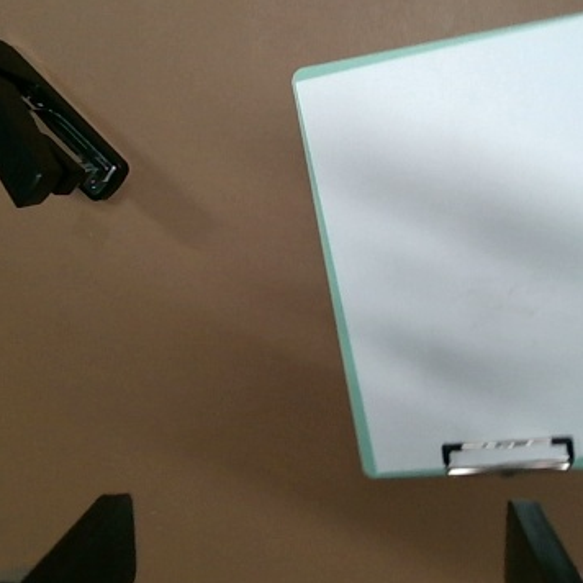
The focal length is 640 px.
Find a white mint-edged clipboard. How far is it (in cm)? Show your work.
Pixel: (479, 162)
Opposite edges: (464, 37), (494, 468)
Size in pixels = √((494 − 464)² + (468 − 37)²) = 432 px
True size ≈ 30.3 cm
Distance from the camera = focal length × true size ÷ size in pixels = 640 × 30.3 ÷ 432 = 44.9 cm
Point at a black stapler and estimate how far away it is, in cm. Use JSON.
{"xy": [0, 94], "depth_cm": 41.9}
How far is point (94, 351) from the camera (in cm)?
52.2
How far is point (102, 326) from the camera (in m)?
0.514
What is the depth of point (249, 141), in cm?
45.1
